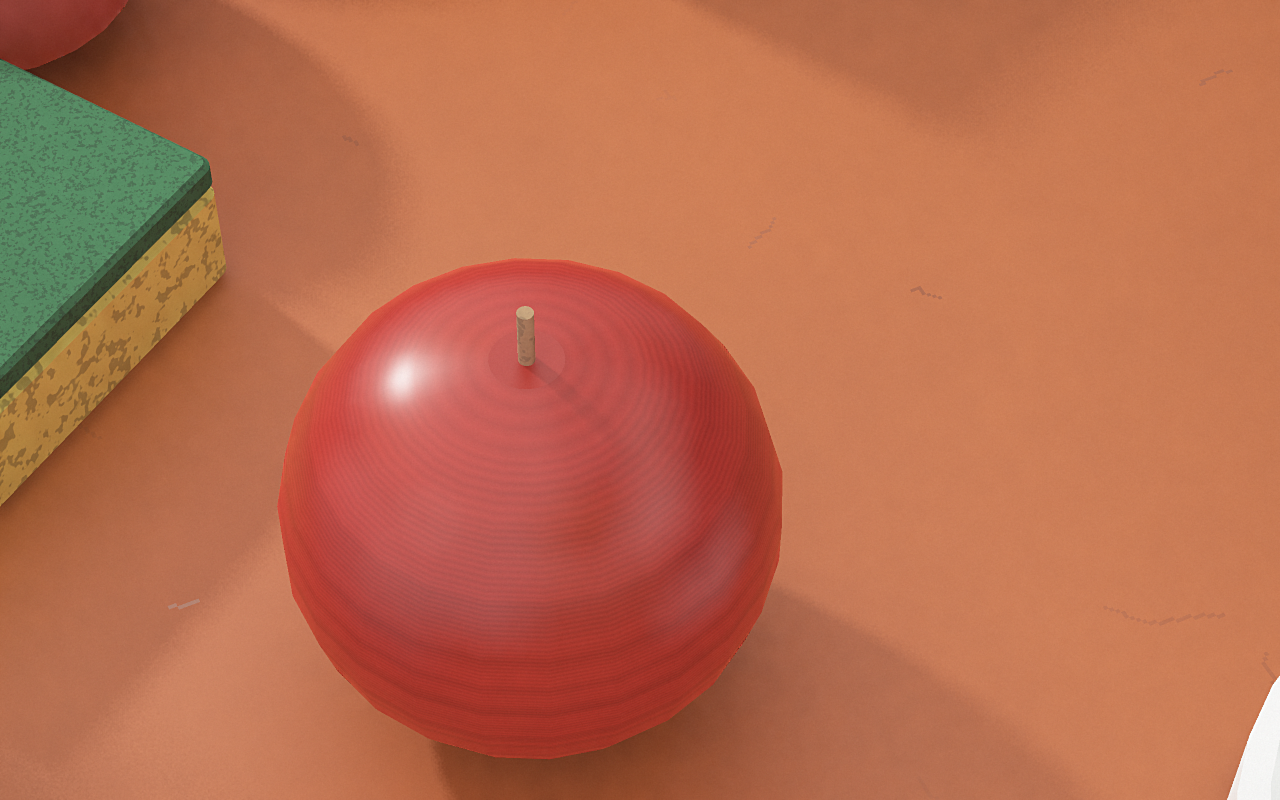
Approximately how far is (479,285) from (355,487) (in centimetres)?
3.7

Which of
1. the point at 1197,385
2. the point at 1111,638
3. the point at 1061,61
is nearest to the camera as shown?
the point at 1111,638

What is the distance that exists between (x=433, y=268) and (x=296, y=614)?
79mm

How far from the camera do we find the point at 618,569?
1.245 ft

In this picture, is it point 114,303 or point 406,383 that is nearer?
point 406,383

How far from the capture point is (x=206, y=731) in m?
0.430

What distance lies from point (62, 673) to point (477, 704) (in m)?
0.085

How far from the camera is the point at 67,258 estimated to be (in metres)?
0.453

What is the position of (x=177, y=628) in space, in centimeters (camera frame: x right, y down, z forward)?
(-7.6, 3.7, 44.2)

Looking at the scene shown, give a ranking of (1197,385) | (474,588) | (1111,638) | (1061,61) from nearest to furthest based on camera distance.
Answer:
(474,588) < (1111,638) < (1197,385) < (1061,61)

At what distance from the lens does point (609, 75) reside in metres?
0.524

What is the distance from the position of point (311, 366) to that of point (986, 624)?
127mm

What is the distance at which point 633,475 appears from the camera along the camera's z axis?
1.249ft

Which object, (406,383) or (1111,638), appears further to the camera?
(1111,638)

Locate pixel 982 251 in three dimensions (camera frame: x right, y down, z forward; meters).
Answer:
(0.063, -0.027, 0.496)

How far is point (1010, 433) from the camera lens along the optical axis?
469 mm

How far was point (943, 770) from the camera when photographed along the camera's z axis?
16.80 inches

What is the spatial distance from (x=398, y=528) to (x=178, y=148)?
0.387 ft

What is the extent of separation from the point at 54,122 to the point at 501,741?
150 millimetres

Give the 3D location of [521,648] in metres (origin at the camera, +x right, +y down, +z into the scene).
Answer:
(-0.017, 0.035, 0.381)

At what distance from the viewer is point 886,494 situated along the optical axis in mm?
461

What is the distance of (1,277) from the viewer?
0.451 meters

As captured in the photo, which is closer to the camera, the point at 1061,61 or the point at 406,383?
the point at 406,383
